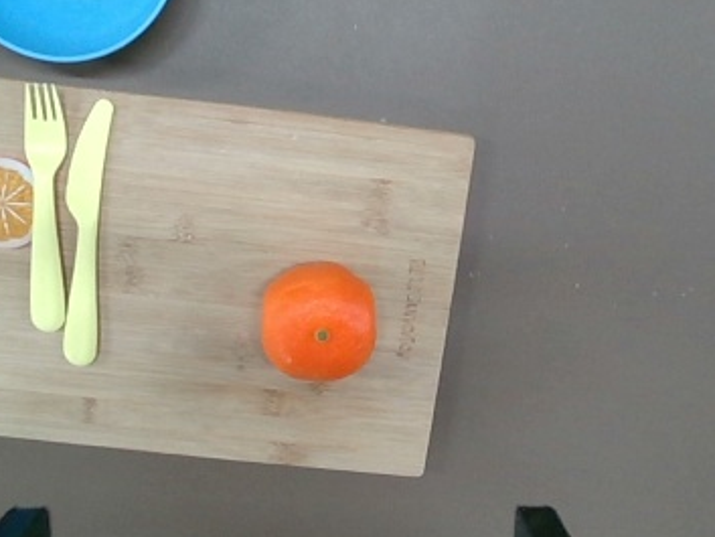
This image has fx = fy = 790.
If the cutting board at (221, 193) were shoved to the left across the picture, would it head toward the middle or the edge?
=> the edge
Looking at this photo's reflection in a mirror, which side of the picture is the cutting board at (221, 193) on, right or left?
=> right
